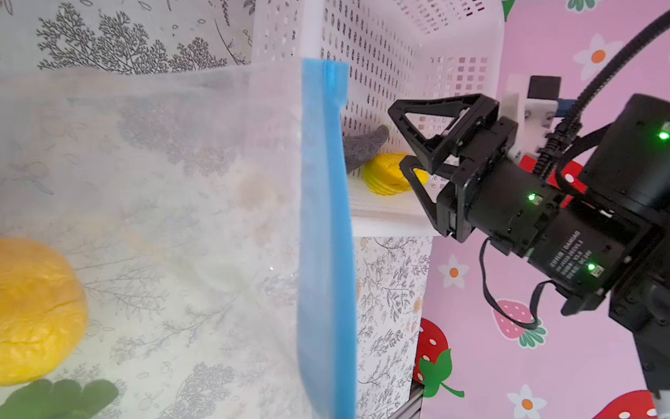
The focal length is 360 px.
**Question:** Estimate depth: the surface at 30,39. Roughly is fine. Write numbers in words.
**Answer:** Twenty-one centimetres

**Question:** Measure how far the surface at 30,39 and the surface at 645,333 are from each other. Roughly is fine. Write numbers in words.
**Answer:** Thirty-eight centimetres

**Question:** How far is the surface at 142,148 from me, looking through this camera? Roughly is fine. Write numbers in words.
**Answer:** Twenty-five centimetres

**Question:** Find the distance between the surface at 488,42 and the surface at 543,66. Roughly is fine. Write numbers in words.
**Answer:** Twenty-one centimetres

